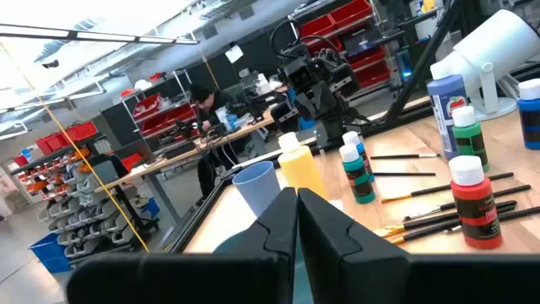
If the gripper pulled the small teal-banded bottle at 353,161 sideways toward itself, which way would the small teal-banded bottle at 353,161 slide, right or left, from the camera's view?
left
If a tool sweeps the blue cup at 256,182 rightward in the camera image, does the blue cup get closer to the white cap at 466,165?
yes
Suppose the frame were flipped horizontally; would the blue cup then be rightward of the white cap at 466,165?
yes
